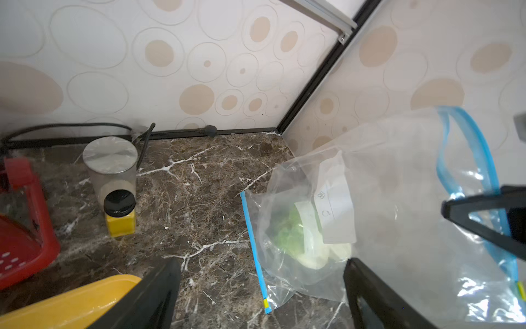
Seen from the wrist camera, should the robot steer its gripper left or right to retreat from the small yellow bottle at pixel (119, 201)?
Right

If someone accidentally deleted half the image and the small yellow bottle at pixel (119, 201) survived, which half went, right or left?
Right

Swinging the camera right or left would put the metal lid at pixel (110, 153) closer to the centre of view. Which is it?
Left

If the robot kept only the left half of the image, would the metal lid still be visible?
Yes

